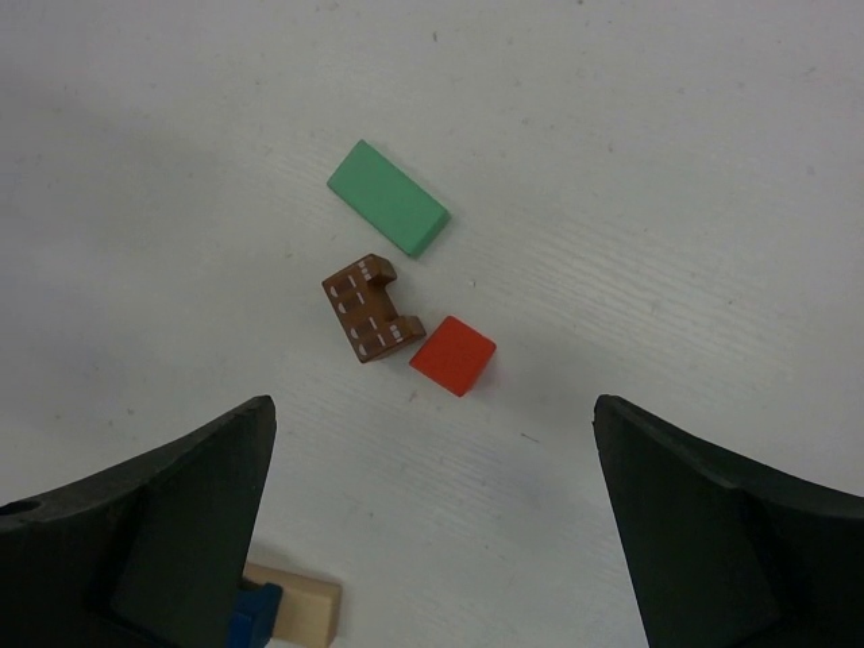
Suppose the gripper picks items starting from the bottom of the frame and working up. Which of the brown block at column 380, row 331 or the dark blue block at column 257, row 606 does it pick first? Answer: the dark blue block
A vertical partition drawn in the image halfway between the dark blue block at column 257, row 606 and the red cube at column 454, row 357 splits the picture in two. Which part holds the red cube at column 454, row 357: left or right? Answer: right
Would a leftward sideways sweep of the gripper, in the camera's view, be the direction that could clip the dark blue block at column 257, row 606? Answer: yes
